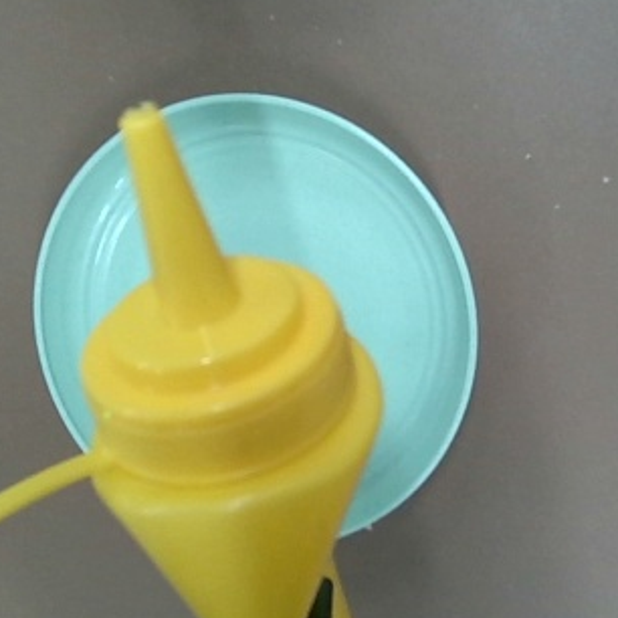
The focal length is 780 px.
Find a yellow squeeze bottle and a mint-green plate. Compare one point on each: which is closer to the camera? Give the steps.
Yellow squeeze bottle: at (231, 388), depth ≈ 10.1 cm
Mint-green plate: at (297, 186), depth ≈ 33.8 cm
Compare the depths: 10.1 < 33.8
Closer to the camera: yellow squeeze bottle
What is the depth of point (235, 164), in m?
0.339
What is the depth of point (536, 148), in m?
0.323
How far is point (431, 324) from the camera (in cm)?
33.8
